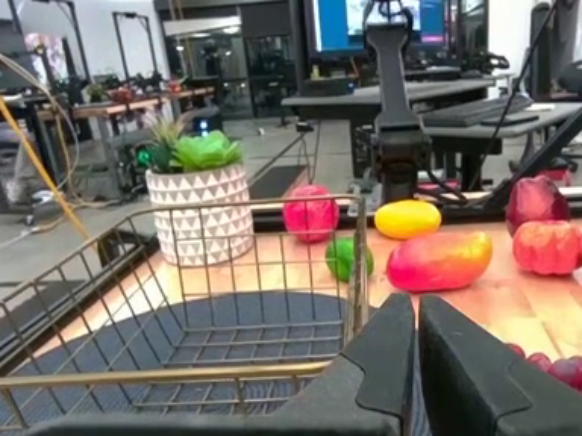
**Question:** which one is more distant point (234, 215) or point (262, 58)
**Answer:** point (262, 58)

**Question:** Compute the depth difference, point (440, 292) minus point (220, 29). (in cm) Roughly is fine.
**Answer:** -516

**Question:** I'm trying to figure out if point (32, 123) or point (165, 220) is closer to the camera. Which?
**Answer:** point (165, 220)

